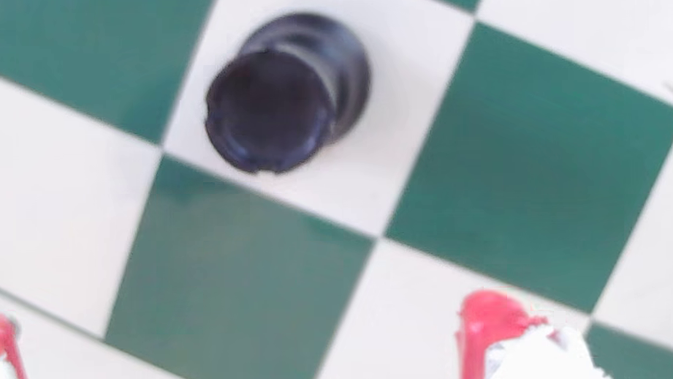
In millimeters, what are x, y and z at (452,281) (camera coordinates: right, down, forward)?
(18, 14, 139)

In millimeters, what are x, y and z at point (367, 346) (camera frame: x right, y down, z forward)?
(5, 25, 143)

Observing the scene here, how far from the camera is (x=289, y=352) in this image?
0.14 meters

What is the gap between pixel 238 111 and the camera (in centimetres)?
10.6

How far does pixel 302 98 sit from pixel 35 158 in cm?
5.8

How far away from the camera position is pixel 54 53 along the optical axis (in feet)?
0.45

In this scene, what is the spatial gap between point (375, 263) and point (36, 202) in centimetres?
5.7

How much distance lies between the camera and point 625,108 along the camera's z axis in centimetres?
13.0

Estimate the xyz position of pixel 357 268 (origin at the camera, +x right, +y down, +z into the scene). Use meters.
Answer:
(0.003, 0.012, 0.140)

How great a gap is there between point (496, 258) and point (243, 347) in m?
0.04

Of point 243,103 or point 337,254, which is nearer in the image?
point 243,103

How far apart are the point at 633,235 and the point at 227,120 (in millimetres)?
68

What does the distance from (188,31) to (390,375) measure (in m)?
0.06

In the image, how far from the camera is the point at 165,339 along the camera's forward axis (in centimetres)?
14.7

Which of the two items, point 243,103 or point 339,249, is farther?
point 339,249

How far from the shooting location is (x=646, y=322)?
0.14 metres

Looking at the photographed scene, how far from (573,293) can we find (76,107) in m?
0.08

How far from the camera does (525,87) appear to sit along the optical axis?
131mm

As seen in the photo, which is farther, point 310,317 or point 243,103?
point 310,317

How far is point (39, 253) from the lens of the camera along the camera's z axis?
0.14 m

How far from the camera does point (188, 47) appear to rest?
0.14 m
